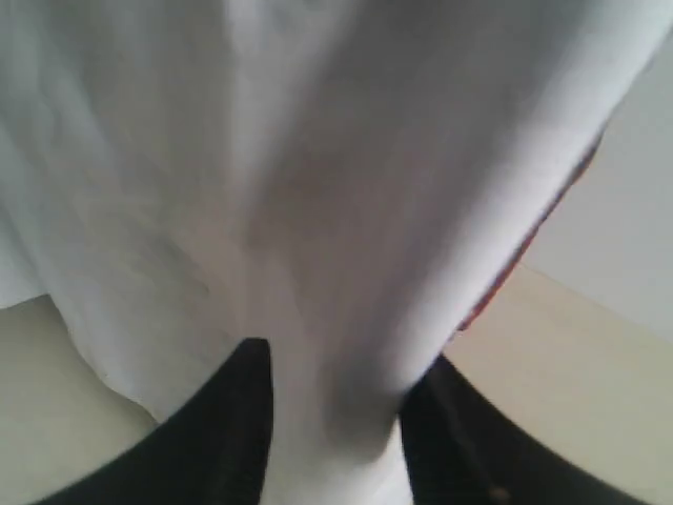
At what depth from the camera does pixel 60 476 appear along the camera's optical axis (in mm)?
297

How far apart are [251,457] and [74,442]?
26.8 centimetres

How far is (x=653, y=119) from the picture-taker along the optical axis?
1.073 ft

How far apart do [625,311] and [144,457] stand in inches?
18.06

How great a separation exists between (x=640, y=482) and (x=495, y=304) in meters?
0.160

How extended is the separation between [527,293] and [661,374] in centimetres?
11.9

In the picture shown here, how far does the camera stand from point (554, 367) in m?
0.413

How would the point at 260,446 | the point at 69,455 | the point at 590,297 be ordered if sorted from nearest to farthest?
the point at 260,446, the point at 69,455, the point at 590,297

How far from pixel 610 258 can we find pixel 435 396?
379 millimetres

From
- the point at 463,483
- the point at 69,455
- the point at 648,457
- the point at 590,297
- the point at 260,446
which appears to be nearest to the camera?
the point at 463,483

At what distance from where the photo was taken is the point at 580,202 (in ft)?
1.290

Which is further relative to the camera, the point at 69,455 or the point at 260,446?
the point at 69,455

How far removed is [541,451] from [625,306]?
1.383 ft

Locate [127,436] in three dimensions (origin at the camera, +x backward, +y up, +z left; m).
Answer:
(-0.321, -0.125, 0.127)

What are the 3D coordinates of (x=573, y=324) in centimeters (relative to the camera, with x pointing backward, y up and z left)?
(-44.6, -7.8, -20.4)

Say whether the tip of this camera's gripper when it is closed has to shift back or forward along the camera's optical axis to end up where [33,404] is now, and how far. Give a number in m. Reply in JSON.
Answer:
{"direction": "forward", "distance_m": 0.201}

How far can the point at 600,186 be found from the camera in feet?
1.230

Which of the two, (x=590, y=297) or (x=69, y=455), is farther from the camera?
(x=590, y=297)

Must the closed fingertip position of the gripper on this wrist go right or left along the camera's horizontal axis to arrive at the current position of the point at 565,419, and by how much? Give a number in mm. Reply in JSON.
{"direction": "right", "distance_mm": 170}

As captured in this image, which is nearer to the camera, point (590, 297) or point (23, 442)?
point (23, 442)

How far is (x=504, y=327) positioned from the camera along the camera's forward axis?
43.4 cm

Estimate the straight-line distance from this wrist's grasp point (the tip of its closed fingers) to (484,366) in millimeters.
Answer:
316

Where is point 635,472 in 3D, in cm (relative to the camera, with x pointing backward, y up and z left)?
(-36.3, -16.7, -20.9)

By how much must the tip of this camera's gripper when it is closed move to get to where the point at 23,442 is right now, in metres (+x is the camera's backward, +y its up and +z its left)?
(-0.187, -0.091, 0.182)

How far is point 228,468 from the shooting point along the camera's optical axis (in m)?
0.076

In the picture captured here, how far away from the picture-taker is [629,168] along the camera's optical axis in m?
0.356

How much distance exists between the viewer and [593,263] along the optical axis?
42.5 centimetres
